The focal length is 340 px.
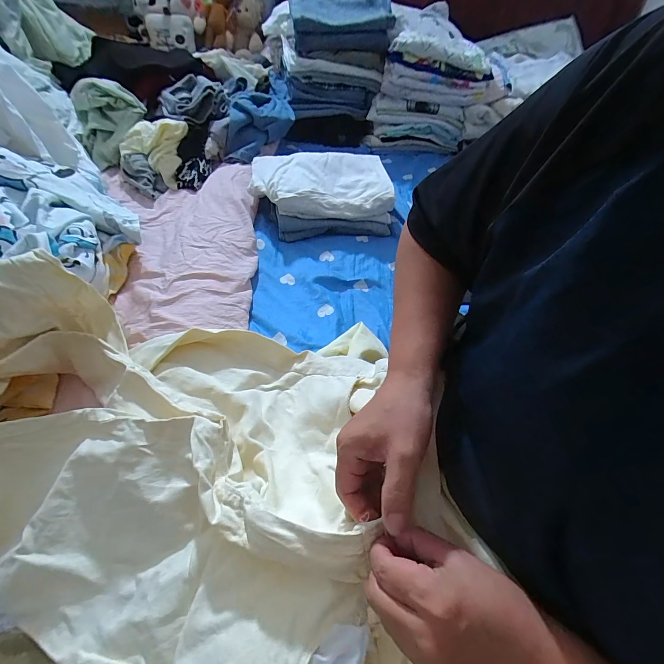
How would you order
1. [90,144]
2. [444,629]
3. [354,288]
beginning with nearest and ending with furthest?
1. [444,629]
2. [354,288]
3. [90,144]

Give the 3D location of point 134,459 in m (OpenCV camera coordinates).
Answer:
(-0.213, 0.137, 0.372)

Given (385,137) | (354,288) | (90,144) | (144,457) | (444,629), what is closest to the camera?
(444,629)

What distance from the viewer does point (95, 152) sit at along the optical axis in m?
0.840

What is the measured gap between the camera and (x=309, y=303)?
633mm

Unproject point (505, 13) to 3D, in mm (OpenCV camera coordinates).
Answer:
(638, -1169, 1267)

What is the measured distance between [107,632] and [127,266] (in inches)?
21.99

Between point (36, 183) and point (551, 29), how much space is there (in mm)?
1732

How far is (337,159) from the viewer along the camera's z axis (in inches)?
31.87

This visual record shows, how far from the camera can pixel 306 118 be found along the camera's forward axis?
99.9cm

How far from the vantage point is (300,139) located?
39.87 inches

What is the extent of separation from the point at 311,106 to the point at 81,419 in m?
0.973

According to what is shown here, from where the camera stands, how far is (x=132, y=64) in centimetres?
99.5

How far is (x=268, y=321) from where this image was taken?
0.584m

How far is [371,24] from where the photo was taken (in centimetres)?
88.2

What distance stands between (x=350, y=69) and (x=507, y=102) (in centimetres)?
43.3

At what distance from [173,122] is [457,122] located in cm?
76.7

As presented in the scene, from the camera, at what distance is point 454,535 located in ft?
0.930

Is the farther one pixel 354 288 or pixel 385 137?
pixel 385 137

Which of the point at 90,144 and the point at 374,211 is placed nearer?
the point at 374,211

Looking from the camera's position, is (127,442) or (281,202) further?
(281,202)

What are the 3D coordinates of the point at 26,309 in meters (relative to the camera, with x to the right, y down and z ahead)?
(-0.359, -0.027, 0.405)

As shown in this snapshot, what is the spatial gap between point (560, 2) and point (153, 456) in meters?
1.956
